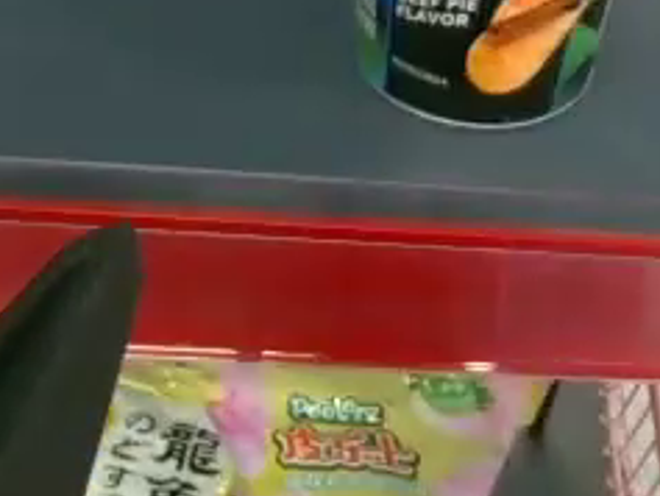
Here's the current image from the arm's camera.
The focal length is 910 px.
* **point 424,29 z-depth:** 21.6 cm
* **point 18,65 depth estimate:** 24.4 cm
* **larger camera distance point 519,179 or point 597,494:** Point 597,494
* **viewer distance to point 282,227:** 21.8 cm
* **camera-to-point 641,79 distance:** 24.7 cm
